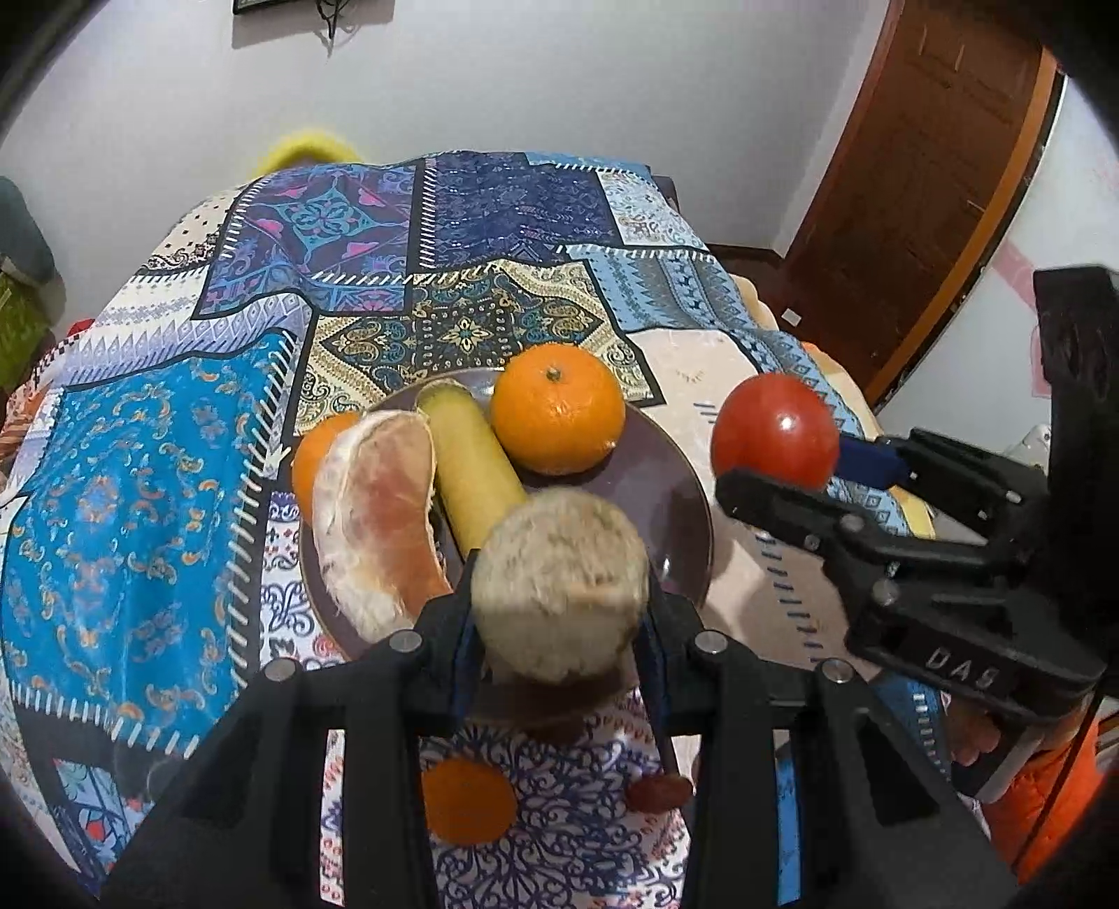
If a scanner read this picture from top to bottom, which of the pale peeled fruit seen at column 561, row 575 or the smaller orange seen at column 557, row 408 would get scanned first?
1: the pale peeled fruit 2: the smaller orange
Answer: 2
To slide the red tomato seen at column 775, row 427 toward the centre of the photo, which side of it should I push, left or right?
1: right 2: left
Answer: 1
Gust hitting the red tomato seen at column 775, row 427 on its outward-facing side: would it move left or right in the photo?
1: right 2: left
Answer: 2
